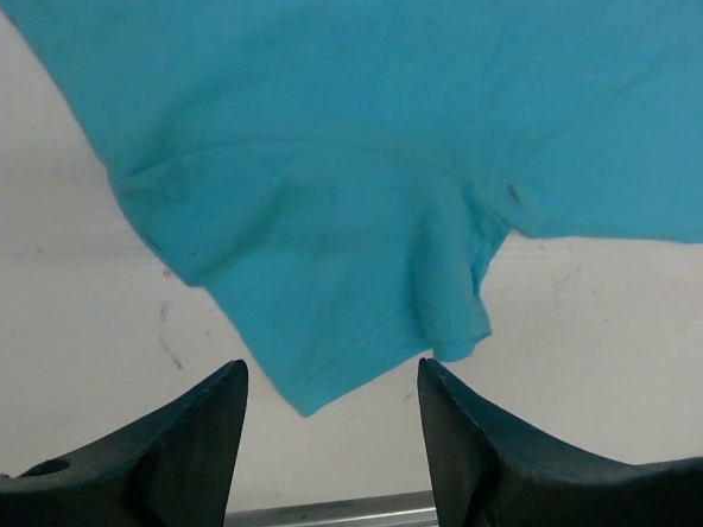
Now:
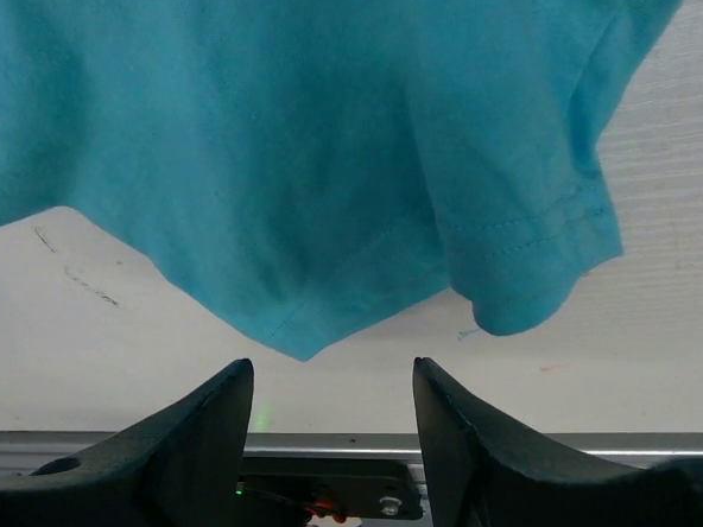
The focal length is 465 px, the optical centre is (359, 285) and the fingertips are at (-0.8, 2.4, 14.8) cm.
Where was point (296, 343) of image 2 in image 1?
[309, 399]
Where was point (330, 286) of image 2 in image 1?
[345, 355]
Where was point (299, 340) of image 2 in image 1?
[312, 396]
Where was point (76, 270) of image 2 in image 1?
[169, 336]
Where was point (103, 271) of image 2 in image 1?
[190, 338]
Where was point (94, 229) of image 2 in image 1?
[208, 306]
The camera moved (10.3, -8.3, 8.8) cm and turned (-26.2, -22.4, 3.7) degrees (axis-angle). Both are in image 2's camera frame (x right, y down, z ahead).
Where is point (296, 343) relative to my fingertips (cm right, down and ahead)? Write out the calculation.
In image 1: (309, 399)
Lens distortion: small
With the camera's turn undone = (309, 399) rotated by (26.2, 22.4, -3.7) degrees = (498, 177)
Disparity in x = 498 - 296 = 202 px
Pixels from centre = 498 - 359 = 139 px
Depth = (focal length * move right - pixels from centre * move ahead) / disparity = (465 * 10.3 - 139 * 8.8) / 202 = (4789.5 - 1223.2) / 202 = 3566.3 / 202 = 17.7 cm
Right of the camera = (x - centre x) * depth / focal length = (296 - 359) * 17.7 / 465 = -2.4 cm
Down from the camera = (y - centre y) * depth / focal length = (343 - 285) * 17.7 / 465 = 2.2 cm
From the fingertips = (right, down, depth) - fingertips = (-2.4, 2.2, 17.7) - (-0.8, 2.4, 14.8) = (-1.6, -0.2, 2.9) cm
Between the fingers? no
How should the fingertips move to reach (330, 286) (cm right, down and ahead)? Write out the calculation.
In image 1: (345, 355)
Lens distortion: small
With the camera's turn undone = (345, 355) rotated by (26.2, 22.4, -3.7) degrees = (539, 126)
Disparity in x = 539 - 330 = 209 px
Pixels from centre = 539 - 359 = 180 px
Depth = (focal length * move right - pixels from centre * move ahead) / disparity = (465 * 10.3 - 180 * 8.8) / 209 = (4789.5 - 1584) / 209 = 3205.5 / 209 = 15.3 cm
Right of the camera = (x - centre x) * depth / focal length = (330 - 359) * 15.3 / 465 = -1.0 cm
Down from the camera = (y - centre y) * depth / focal length = (286 - 285) * 15.3 / 465 = 0.0 cm
From the fingertips = (right, down, depth) - fingertips = (-1.0, 0.0, 15.3) - (-0.8, 2.4, 14.8) = (-0.2, -2.4, 0.5) cm
Between the fingers? no
